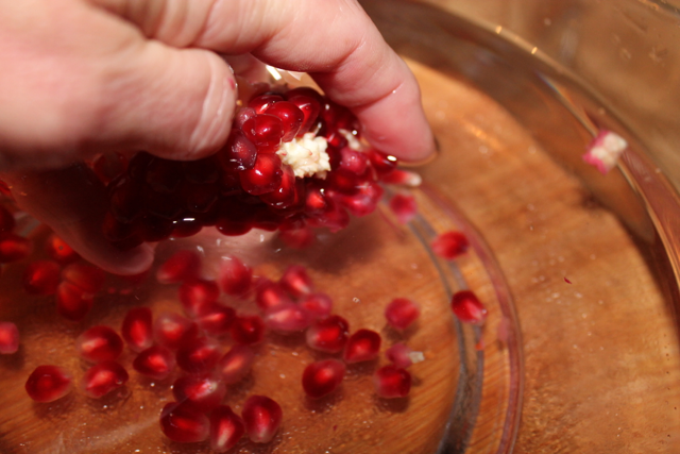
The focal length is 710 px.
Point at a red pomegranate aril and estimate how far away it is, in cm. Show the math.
Pixel: (199, 391)
Edges: (172, 388), (225, 394)
Span in the image = √((225 - 172)² + (394 - 388)²) = 53 px
Real span ≈ 1.1 cm
Distance = focal length · real span / span in the image = 710 · 1.1 / 53 = 14.7 cm
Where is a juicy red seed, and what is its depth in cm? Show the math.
Pixel: (184, 423)
Edges: (160, 414), (208, 433)
Span in the image = √((208 - 160)² + (433 - 414)²) = 52 px
Real span ≈ 1.0 cm
Distance = focal length · real span / span in the image = 710 · 1.0 / 52 = 13.7 cm
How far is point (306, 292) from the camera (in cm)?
16.2
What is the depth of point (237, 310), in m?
0.159
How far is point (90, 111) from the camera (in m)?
0.102
